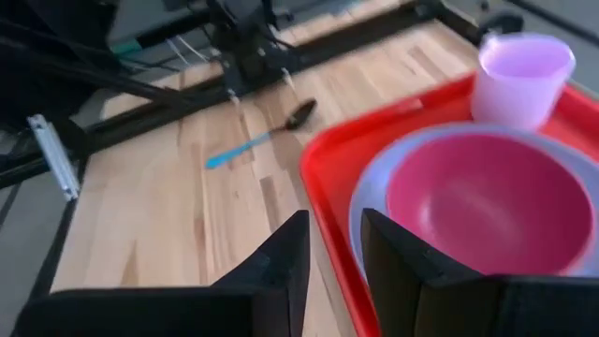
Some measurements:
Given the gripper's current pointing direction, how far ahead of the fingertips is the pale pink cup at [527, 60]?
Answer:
Around 28.7 cm
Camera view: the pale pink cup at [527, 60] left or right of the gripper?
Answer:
Right
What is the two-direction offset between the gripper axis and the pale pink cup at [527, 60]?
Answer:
25.5 cm right, then 5.1 cm up
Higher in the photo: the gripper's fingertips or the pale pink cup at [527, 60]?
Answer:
The pale pink cup at [527, 60]
